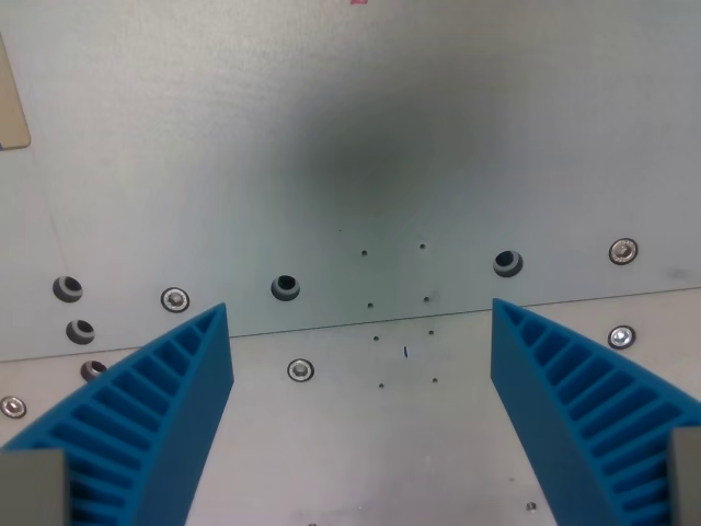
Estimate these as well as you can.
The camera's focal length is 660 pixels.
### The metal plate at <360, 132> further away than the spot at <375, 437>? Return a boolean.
False

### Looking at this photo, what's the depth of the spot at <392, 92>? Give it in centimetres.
42.8 cm

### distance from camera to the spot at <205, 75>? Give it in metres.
0.419 m

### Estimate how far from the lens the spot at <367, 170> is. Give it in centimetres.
45.0 cm

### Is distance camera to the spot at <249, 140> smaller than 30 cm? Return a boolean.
False

